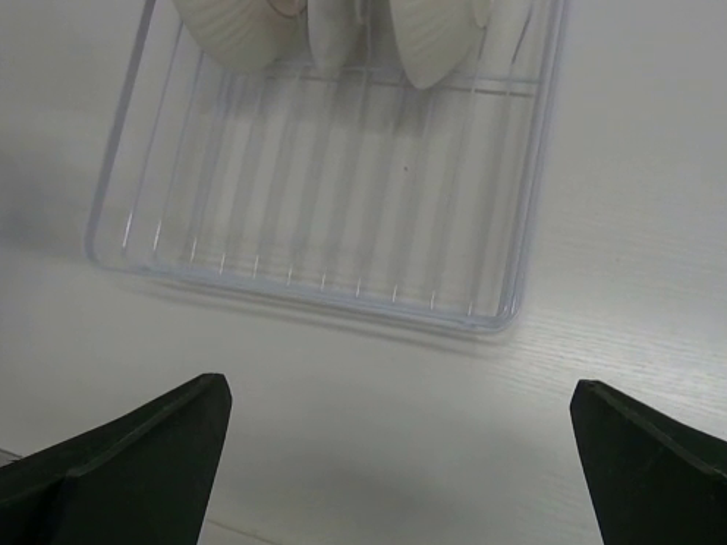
Lateral shift needed to align the end effector with the plate @ column 227, row 15? Answer: 11.5 centimetres left.
Can you tell me the distance from the gripper's fingers to the dish rack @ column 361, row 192? Answer: 36.0 centimetres.
Determine if the end effector, advanced 21 centimetres along its pointing direction, would still be short of the plate @ column 227, row 15. Return a boolean. Answer: True
